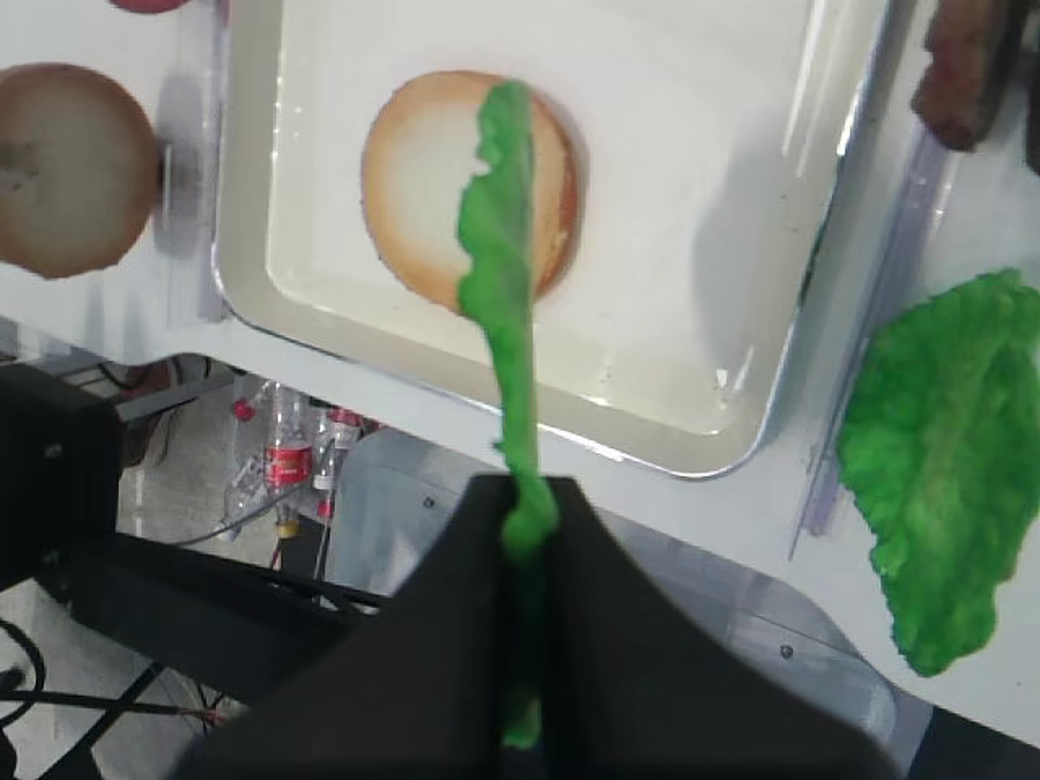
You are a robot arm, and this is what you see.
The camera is 309mm above the table.
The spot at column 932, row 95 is 78mm above the table.
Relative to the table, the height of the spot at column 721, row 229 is 0mm.
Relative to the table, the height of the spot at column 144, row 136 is 21mm.
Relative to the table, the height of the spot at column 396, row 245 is 17mm.
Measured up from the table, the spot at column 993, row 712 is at 0mm.
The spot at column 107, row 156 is 41mm above the table.
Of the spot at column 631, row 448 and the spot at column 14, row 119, the spot at column 14, row 119 is higher.
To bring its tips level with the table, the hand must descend 205mm.
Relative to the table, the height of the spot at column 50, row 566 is 18mm.
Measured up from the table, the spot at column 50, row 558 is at 19mm.
